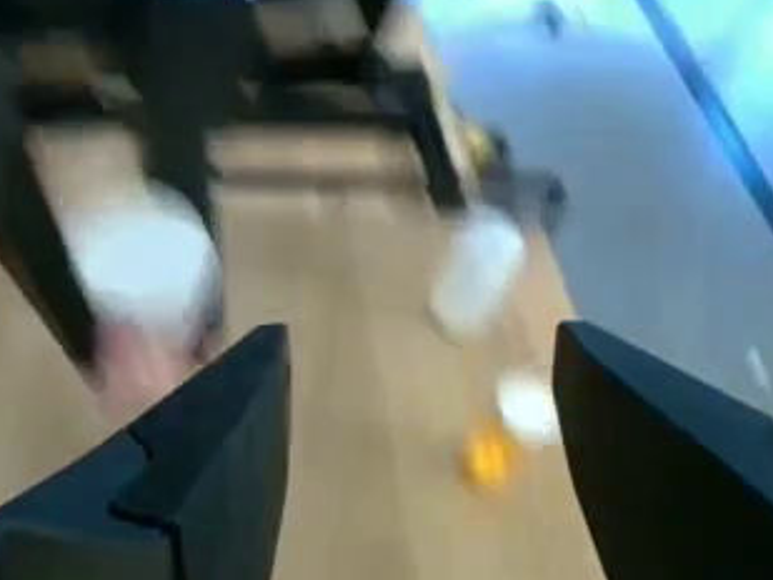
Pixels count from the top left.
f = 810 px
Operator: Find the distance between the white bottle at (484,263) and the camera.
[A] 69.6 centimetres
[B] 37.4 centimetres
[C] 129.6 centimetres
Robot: [B]
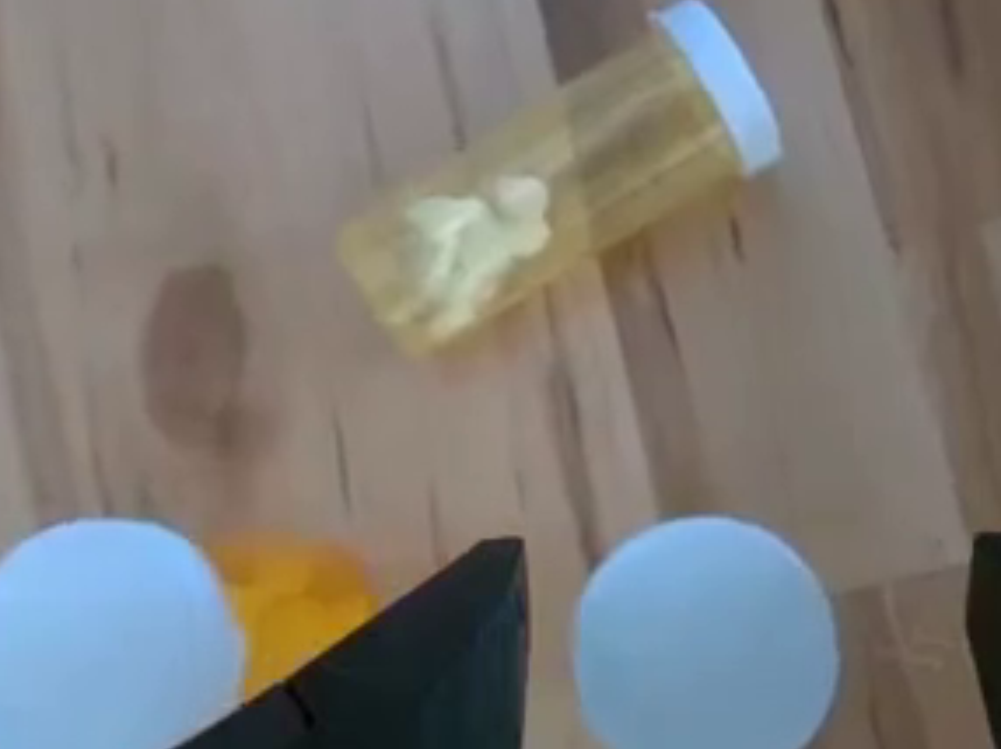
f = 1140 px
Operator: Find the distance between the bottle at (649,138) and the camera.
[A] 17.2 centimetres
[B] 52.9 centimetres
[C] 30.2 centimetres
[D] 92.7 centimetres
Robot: [A]
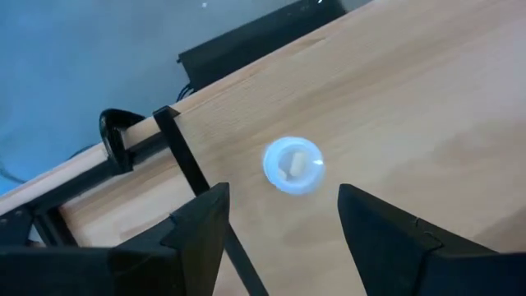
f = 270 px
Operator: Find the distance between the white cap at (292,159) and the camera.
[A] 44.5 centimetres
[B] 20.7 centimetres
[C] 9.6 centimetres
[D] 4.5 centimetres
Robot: [B]
